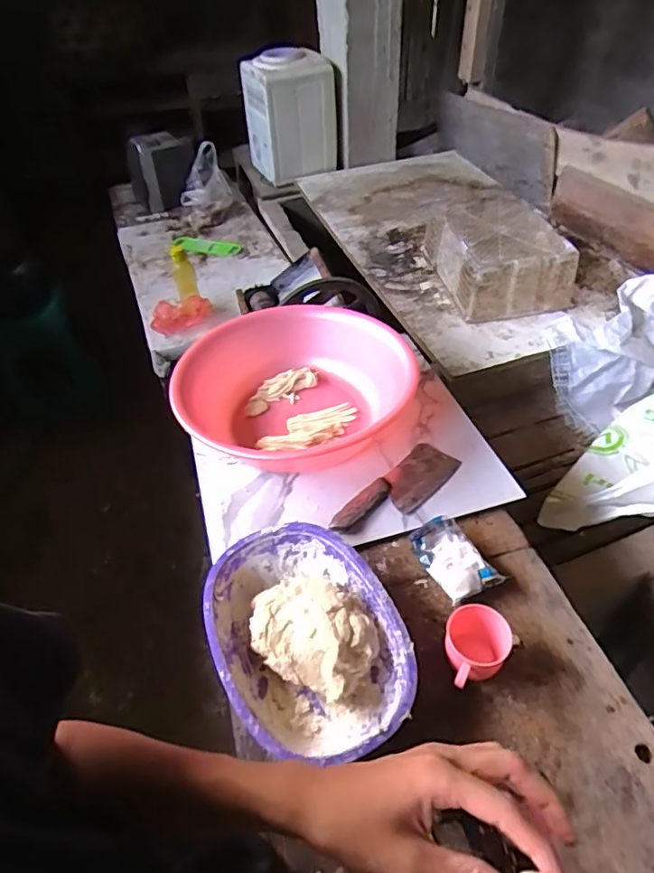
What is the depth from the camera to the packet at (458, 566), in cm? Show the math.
Opposite edges: (424, 523), (482, 592)
Physical size across the view: about 12.8 cm
Apparent size = sqrt((482 - 424)^2 + (592 - 523)^2) = 90 px
Focal length: about 540 px
Depth = focal length * physical size / apparent size = 540 * 12.8 / 90 = 76.8 cm
